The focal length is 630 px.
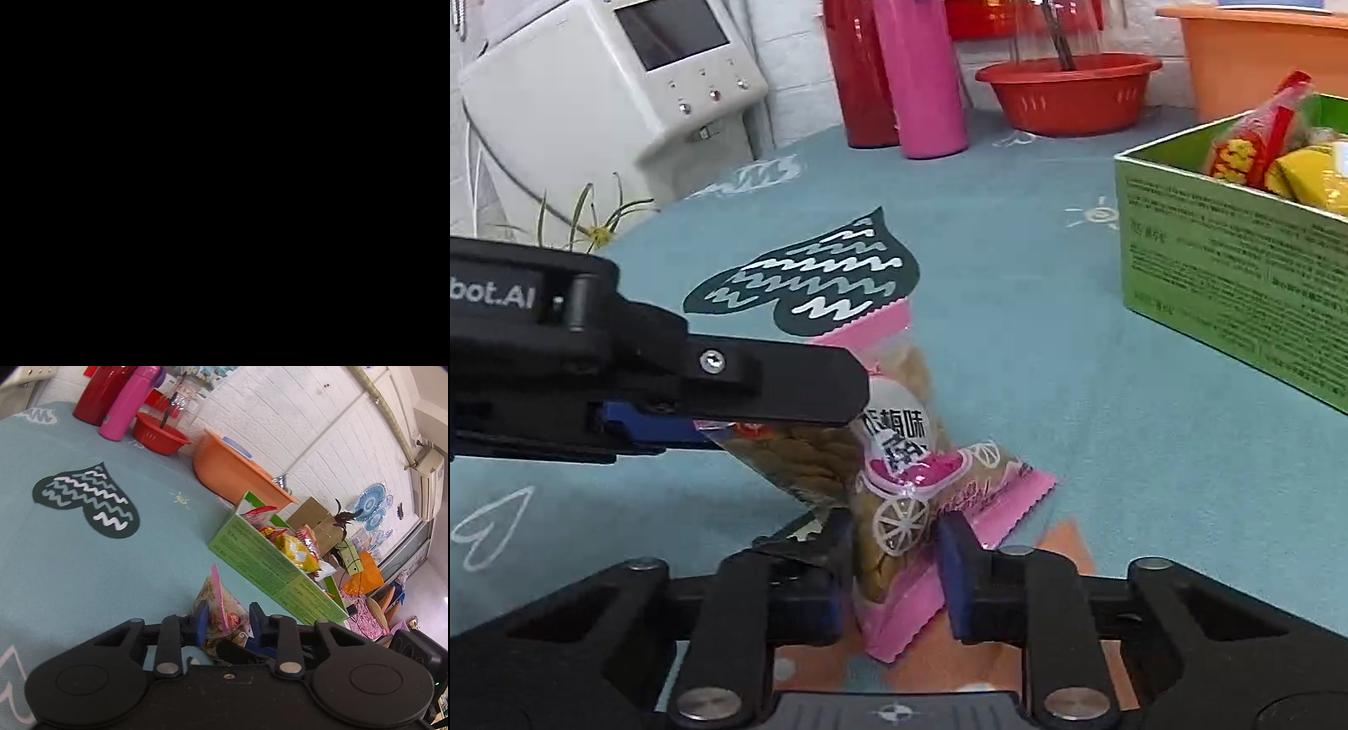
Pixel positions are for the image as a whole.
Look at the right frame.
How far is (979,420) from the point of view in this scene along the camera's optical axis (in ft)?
0.71

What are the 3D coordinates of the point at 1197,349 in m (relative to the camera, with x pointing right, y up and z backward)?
(0.115, 0.006, -0.224)

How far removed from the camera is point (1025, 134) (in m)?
0.55

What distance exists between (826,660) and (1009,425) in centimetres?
10.1

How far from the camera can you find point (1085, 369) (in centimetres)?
22.9

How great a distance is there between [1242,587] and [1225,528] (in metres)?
0.02

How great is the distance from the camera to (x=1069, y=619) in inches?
2.87

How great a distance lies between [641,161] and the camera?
669 millimetres

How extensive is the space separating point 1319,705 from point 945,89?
21.16 inches

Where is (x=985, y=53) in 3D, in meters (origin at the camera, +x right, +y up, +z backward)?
(0.097, 0.346, -0.637)

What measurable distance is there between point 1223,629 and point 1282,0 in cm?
53.4

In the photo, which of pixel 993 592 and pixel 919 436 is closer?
pixel 993 592

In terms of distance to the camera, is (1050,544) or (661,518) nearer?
(1050,544)

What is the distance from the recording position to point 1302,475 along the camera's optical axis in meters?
0.16

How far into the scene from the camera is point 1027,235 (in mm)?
347

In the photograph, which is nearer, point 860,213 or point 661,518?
point 661,518

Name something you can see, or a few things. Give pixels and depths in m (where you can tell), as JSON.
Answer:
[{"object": "red flask", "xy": [862, 23]}, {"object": "pink bottle", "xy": [916, 57], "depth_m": 0.491}, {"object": "red basin", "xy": [1067, 90], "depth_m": 0.487}, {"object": "green cardboard box", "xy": [1316, 319], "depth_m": 0.171}, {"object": "orange tub", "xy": [1332, 49], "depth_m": 0.296}, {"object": "teal tablecloth", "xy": [1189, 462], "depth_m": 0.177}]

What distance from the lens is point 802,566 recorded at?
94 millimetres
